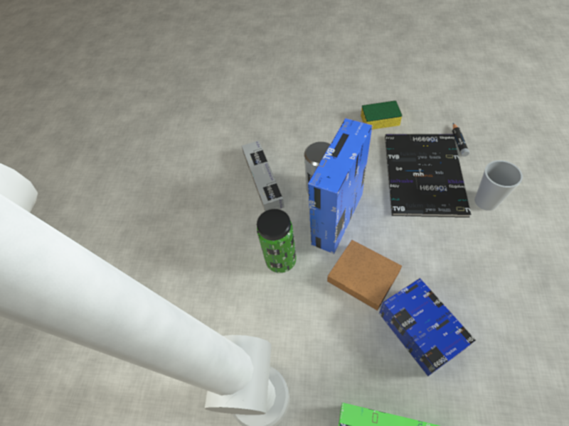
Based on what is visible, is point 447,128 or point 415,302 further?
point 447,128

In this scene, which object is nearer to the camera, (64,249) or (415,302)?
(64,249)

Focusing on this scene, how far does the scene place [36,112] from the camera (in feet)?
3.616

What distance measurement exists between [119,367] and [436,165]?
30.10 inches

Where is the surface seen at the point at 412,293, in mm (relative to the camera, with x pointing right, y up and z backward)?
(219, -138, -653)

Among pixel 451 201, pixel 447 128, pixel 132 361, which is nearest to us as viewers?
pixel 132 361

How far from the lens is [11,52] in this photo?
1290mm

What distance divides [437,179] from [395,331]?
35.9 centimetres

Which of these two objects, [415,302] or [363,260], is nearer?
[415,302]

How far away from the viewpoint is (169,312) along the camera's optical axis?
0.315 m

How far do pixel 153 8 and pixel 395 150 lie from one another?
1053mm

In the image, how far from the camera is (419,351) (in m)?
0.611

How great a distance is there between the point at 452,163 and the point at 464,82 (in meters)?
0.305

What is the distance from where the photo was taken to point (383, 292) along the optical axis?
0.692 meters

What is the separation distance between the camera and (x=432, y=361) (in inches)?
23.30

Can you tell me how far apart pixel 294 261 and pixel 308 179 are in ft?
0.589

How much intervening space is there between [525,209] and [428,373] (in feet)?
1.363

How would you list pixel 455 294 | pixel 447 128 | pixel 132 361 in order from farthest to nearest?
pixel 447 128, pixel 455 294, pixel 132 361

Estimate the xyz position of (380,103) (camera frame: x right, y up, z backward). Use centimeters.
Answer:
(24.0, 27.4, -95.3)

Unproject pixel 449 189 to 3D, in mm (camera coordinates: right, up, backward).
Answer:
(354, 50, -823)

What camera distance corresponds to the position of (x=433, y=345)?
604 mm

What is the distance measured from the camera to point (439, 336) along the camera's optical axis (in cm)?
61.1

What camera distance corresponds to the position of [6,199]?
20.6 cm
